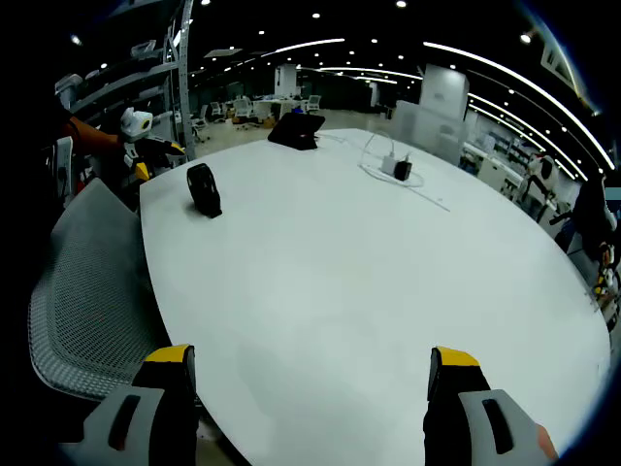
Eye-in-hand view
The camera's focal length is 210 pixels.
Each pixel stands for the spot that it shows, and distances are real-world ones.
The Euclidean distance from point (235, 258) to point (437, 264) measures 299 mm.
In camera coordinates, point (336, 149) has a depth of 605 mm.
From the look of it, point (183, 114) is 795 mm from the camera.
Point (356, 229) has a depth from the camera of 323 mm.
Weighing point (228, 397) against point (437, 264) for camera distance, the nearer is point (228, 397).
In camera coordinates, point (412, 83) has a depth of 3364 mm.
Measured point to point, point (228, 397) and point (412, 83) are 5788 mm apart.
